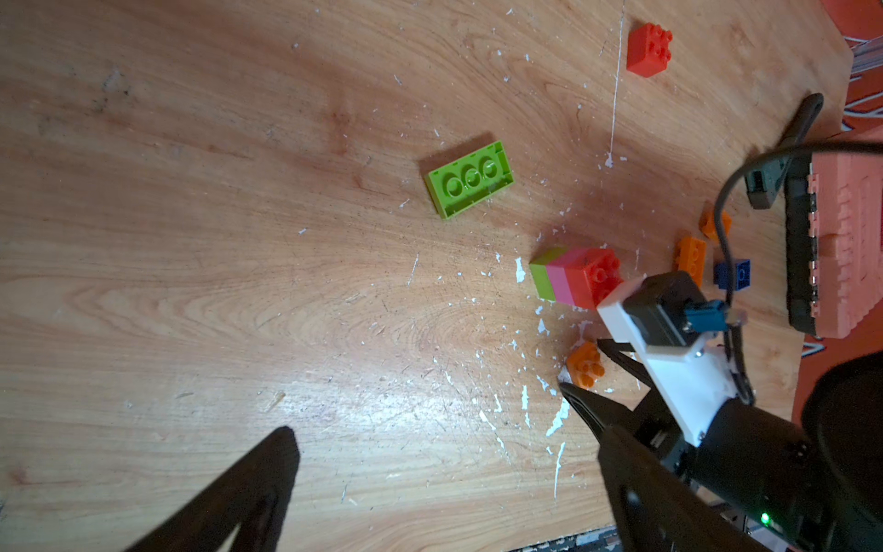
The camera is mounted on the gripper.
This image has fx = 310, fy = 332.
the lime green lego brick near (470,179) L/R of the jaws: right
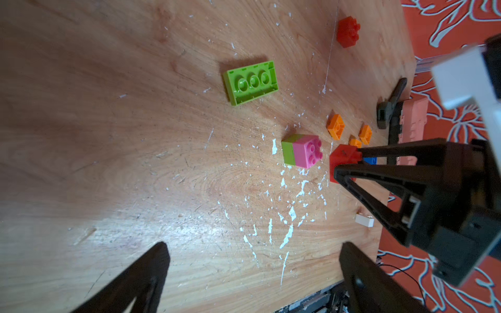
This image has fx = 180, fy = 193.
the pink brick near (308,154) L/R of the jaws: right
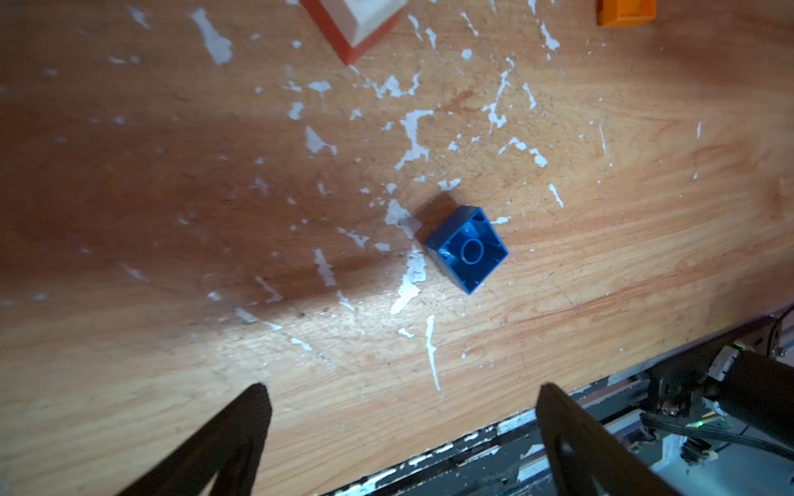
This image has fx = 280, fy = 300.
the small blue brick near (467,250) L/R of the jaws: right
